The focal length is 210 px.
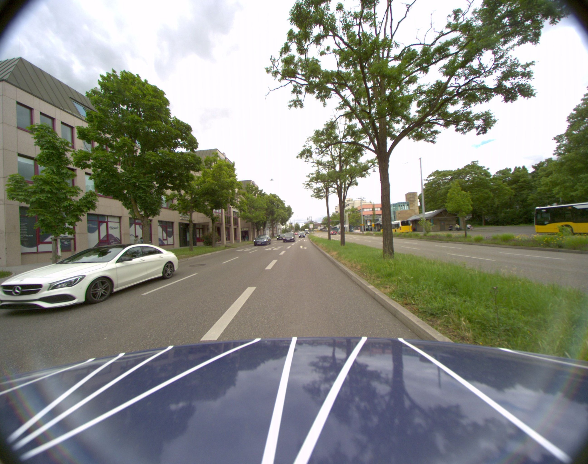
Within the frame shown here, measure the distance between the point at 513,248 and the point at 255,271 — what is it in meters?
17.6

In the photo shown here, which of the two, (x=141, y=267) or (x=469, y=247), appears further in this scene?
(x=469, y=247)

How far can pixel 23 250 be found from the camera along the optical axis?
13.0 m

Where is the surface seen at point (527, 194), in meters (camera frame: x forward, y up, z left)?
(47.09, 8.96, -53.03)

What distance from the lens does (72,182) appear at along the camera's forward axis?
8235mm

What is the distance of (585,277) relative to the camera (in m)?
6.25

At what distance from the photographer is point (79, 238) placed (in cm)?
1578

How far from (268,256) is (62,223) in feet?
33.3

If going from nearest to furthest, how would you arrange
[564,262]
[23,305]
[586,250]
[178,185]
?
[23,305], [564,262], [586,250], [178,185]

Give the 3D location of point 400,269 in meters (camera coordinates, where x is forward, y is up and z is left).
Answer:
(6.65, -1.14, -3.40)

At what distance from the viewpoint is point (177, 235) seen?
2718 cm

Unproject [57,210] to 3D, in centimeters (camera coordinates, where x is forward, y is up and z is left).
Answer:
(817, 94, 941)

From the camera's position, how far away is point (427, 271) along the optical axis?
5.92 metres

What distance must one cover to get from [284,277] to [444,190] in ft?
139

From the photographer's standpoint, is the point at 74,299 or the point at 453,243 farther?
the point at 453,243

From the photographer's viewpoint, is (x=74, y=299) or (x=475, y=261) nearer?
(x=74, y=299)

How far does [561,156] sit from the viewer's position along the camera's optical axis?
2100cm

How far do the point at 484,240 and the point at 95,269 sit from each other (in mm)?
24545

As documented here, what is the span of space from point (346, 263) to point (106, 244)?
2096 centimetres

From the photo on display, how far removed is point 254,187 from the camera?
4685cm

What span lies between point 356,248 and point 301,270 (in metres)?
7.60

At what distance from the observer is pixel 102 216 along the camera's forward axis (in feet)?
59.0

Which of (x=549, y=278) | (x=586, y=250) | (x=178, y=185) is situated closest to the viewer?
(x=549, y=278)
